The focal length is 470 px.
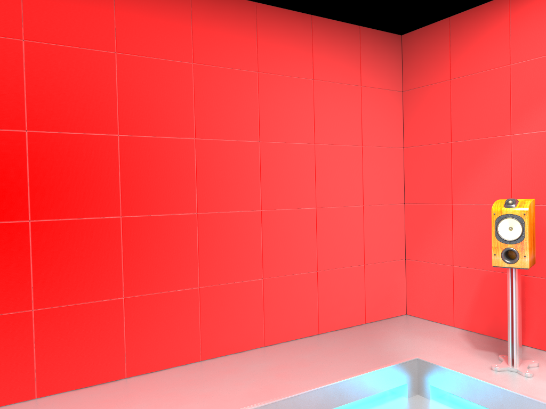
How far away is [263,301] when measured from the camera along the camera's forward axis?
136 inches

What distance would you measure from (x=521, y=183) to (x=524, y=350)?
1152mm

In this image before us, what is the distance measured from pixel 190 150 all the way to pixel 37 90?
3.14 feet

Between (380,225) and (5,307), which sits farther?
(380,225)

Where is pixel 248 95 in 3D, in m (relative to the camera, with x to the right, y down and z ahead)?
(-0.18, -0.78, 3.37)

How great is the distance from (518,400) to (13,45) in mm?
3366

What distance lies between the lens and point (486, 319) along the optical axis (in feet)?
11.8

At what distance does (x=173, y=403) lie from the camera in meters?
2.55

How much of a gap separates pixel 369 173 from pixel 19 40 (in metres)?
2.70

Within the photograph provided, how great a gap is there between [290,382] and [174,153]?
5.25 ft

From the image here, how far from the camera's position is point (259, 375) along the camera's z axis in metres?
2.92

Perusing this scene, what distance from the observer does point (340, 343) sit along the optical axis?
3489 mm

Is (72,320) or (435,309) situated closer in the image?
(72,320)

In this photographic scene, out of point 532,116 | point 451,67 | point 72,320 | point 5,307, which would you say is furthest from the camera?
point 451,67

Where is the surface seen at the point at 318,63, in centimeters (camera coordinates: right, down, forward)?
(35, -111, 370)

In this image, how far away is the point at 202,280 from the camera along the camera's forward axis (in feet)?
10.5

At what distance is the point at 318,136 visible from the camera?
371cm

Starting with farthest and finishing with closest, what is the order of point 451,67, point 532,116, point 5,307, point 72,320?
point 451,67
point 532,116
point 72,320
point 5,307

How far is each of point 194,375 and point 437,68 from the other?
301 centimetres

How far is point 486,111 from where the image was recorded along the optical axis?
11.6 feet

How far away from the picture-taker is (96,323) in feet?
9.25

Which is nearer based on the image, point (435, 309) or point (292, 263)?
point (292, 263)

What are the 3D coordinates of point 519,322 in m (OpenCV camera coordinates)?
(1.52, 0.73, 2.91)
